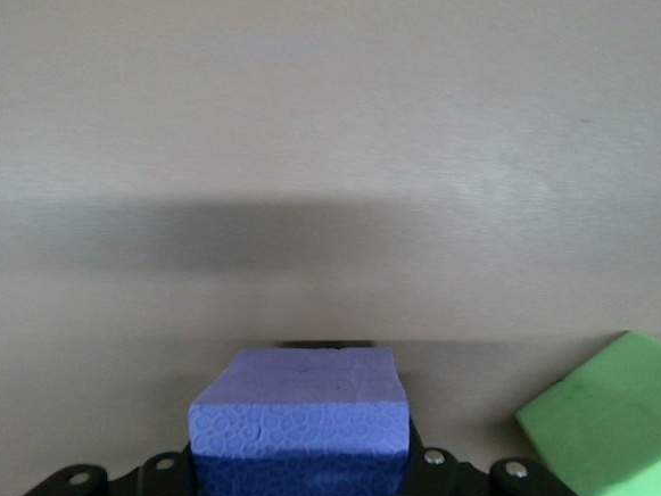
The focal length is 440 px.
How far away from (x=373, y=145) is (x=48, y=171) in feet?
0.440

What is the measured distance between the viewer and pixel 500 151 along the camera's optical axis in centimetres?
16.8

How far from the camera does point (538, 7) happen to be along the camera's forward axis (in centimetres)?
16.2

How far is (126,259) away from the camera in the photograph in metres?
0.184

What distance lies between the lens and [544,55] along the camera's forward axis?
163mm

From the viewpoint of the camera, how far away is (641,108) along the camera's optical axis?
0.532 ft

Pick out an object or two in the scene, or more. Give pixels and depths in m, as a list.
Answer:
- green cube (617, 426): 0.131 m

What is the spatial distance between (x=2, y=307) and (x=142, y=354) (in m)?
0.064

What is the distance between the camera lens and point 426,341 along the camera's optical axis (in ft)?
0.581

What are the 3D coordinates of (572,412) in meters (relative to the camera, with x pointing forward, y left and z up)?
(0.151, -0.085, -0.058)

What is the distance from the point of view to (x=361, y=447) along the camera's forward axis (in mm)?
111

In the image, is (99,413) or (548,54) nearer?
(548,54)

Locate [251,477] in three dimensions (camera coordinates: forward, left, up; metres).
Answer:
(0.112, 0.020, -0.059)

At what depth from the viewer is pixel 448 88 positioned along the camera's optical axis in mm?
167

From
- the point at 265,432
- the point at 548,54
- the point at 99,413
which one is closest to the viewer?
the point at 265,432

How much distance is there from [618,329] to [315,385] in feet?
0.416

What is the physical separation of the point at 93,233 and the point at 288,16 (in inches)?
4.64

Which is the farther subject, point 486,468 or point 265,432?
point 486,468
